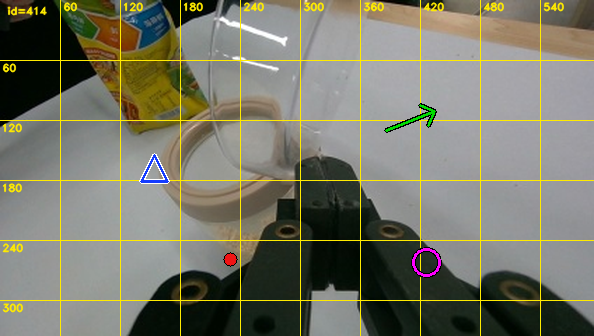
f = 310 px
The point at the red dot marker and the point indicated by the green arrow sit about eight inches from each other.
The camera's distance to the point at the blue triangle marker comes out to twelve inches.
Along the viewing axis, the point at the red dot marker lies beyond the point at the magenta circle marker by six inches.
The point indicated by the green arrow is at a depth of ten inches.
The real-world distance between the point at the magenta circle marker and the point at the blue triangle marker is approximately twelve inches.
